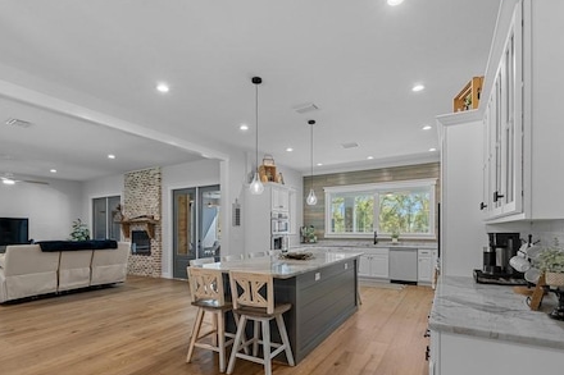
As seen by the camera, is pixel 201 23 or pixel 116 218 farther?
pixel 116 218

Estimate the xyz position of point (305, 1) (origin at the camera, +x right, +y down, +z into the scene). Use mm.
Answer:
(157, -1267, 2316)

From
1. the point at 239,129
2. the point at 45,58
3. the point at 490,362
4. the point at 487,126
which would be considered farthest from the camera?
the point at 239,129

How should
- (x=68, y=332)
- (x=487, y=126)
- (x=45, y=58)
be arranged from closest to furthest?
1. (x=487, y=126)
2. (x=45, y=58)
3. (x=68, y=332)

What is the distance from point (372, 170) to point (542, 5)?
658 cm

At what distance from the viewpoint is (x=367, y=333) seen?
3.54m

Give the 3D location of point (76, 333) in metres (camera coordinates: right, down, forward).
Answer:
(-2.44, 1.74, 3.48)

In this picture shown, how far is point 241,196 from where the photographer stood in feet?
20.2

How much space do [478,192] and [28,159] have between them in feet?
28.0

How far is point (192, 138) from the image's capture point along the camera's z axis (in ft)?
17.3

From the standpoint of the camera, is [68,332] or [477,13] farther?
[68,332]

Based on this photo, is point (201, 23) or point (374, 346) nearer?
point (201, 23)

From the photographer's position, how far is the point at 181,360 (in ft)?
9.10

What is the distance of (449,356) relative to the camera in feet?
4.19

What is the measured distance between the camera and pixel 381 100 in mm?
4066

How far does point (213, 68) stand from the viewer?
10.5 feet

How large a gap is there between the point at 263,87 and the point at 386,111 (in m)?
1.83

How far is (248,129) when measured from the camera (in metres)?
5.13

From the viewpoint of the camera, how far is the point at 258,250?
625cm

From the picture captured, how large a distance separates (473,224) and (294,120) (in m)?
2.82

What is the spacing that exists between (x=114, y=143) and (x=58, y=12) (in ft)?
12.6

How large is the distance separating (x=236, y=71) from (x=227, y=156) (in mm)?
2801

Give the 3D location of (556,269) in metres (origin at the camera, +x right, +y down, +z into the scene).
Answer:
(1.24, 0.38, 1.43)
